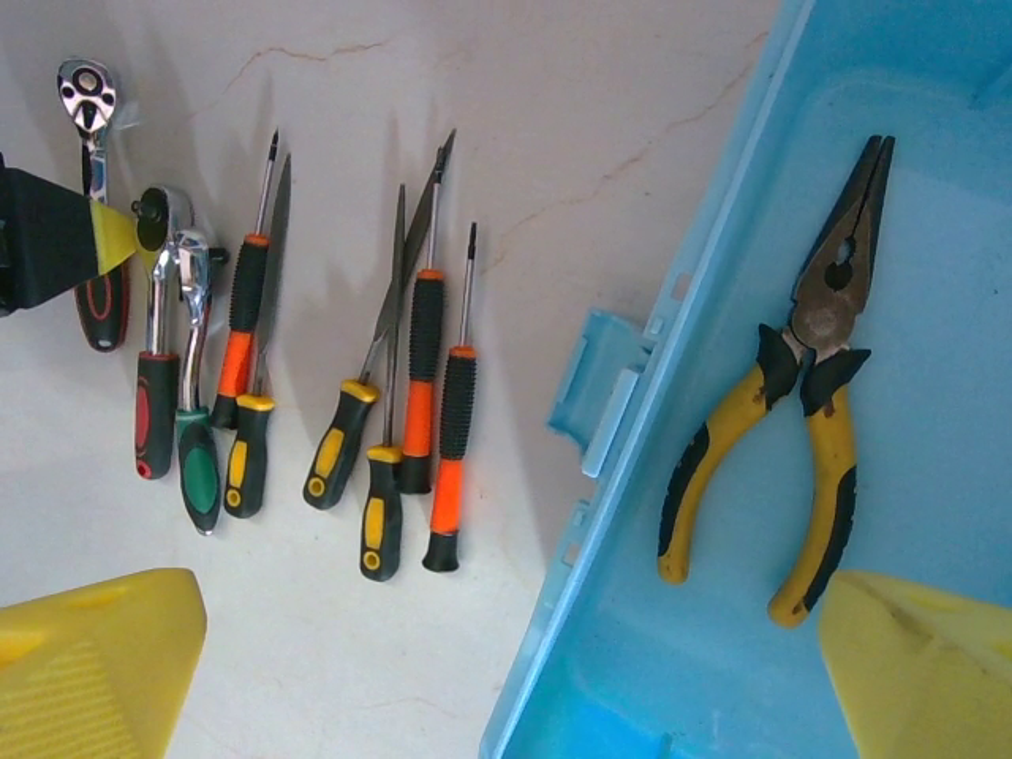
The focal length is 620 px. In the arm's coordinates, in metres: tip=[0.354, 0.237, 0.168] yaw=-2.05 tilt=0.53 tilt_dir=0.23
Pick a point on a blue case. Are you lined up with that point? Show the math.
Blue case: at (949, 206)
Where the gripper would land: (617, 484)
Gap right in the picture ≈ 0.090 m
Gap up in the picture ≈ 0.081 m
Picture right, in the arm's axes = (cos(yaw), sin(yaw)) = (cos(-2.05), sin(-2.05)) = (-0.461, -0.887)
Picture up, in the arm's axes = (-sin(yaw), cos(yaw)) = (0.887, -0.461)
Move = gap right × picture right + gap up × picture up = 0.090 × (-0.461, -0.887) + 0.081 × (0.887, -0.461) = (0.030, -0.117) m
New position = tip + move = (0.354, 0.237) + (0.030, -0.117) = (0.384, 0.120) m
Length of the move = √(0.030² + (-0.117)²) = 0.121 m
Lined up (within 0.02 m)? 0.121 ≥ 0.02, so no
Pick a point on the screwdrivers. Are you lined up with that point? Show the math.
Screwdrivers: at (419, 396)
Where the gripper would land: (617, 484)
Gap right in the picture ≈ -0.095 m
Gap up in the picture ≈ 0.015 m
Picture right, in the arm's axes = (cos(yaw), sin(yaw)) = (cos(-2.05), sin(-2.05)) = (-0.461, -0.887)
Picture up, in the arm's axes = (-sin(yaw), cos(yaw)) = (0.887, -0.461)
Move = gap right × picture right + gap up × picture up = -0.095 × (-0.461, -0.887) + 0.015 × (0.887, -0.461) = (0.057, 0.077) m
New position = tip + move = (0.354, 0.237) + (0.057, 0.077) = (0.411, 0.314) m
Length of the move = √(0.057² + 0.077²) = 0.096 m
Lined up (within 0.02 m)? 0.096 ≥ 0.02, so no
